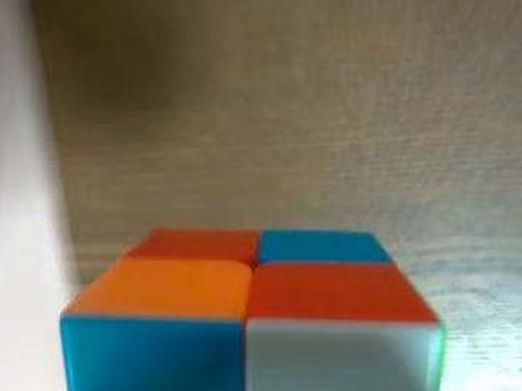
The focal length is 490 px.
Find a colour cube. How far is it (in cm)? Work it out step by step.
Position in the image: (254, 339)
Edges: (67, 381), (439, 381)
Apparent span = 439 - 67 = 372 px
Real span ≈ 5.1 cm
Depth = focal length · real span / apparent span = 490 · 5.1 / 372 = 6.7 cm
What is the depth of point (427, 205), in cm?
19.5
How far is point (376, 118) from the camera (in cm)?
18.7
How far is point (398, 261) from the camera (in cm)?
20.3
